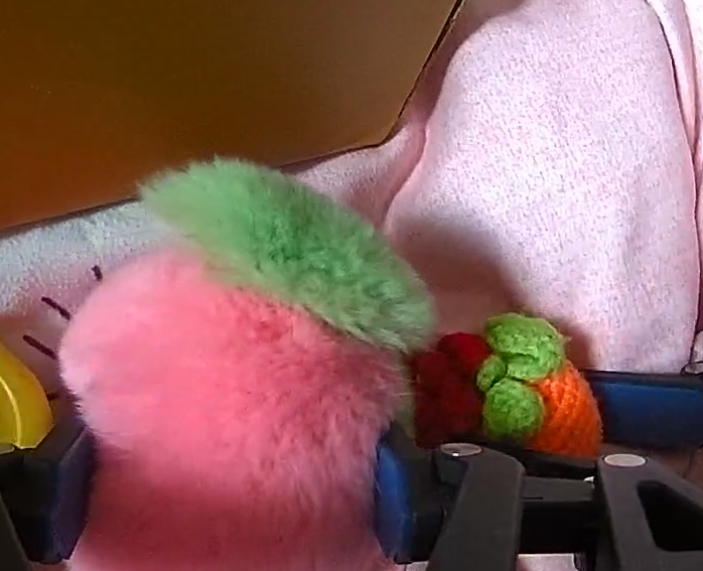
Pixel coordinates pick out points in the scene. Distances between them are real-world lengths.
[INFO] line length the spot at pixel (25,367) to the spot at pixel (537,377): 0.12m.
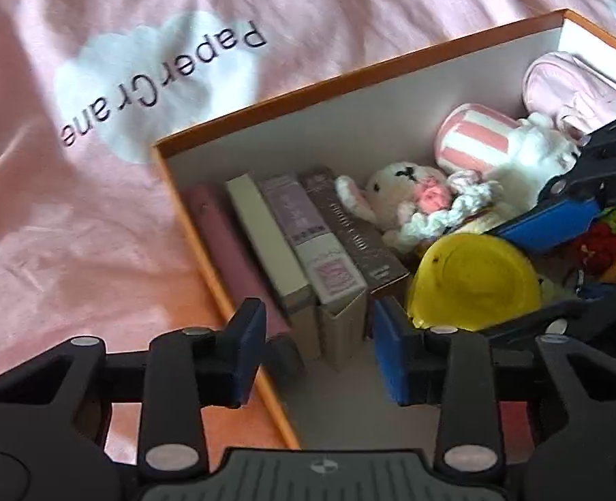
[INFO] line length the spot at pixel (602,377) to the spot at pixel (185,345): 0.08m.
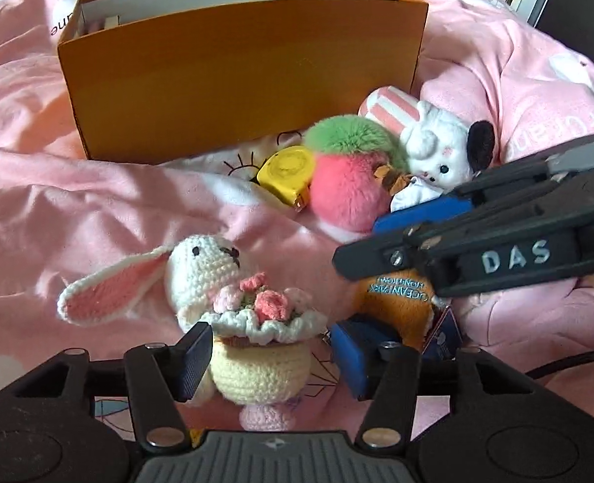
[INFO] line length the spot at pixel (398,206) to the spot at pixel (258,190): 0.10m.
